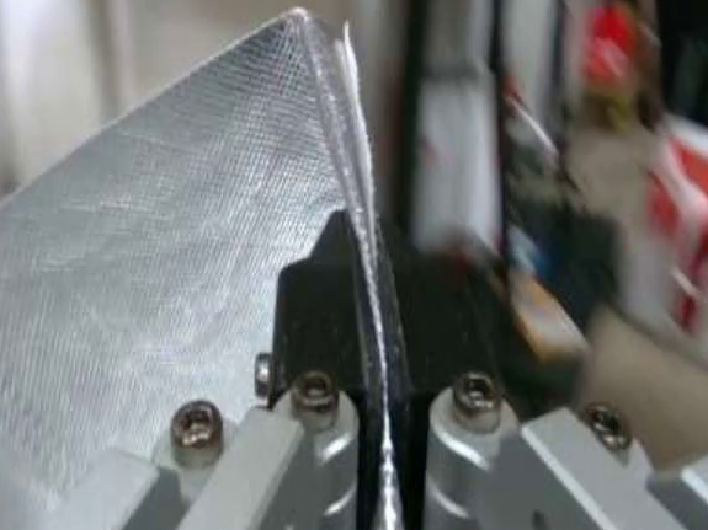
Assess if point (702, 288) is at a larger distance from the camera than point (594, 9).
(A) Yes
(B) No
B
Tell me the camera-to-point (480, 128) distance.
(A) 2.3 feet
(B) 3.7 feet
B
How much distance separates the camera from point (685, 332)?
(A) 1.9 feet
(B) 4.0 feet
B
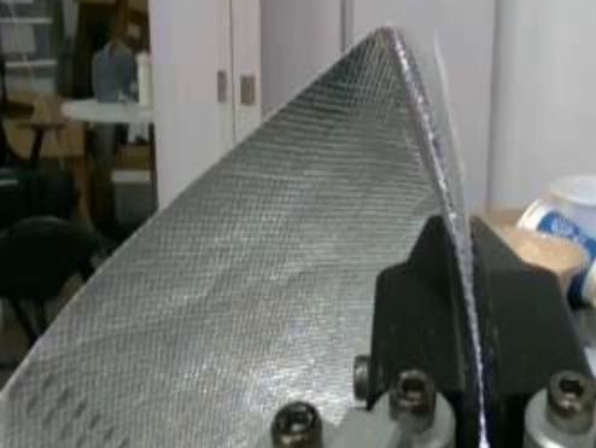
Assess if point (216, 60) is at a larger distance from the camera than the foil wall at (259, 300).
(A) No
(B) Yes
B
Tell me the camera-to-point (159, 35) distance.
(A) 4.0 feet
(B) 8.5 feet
A
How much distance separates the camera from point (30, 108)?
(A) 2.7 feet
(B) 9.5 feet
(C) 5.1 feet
B
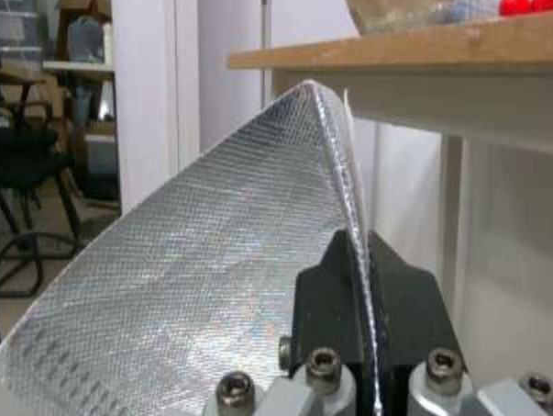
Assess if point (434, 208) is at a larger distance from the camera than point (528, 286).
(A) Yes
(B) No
A
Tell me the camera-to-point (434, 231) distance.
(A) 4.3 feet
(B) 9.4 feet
A
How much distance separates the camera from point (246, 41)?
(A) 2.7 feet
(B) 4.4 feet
B
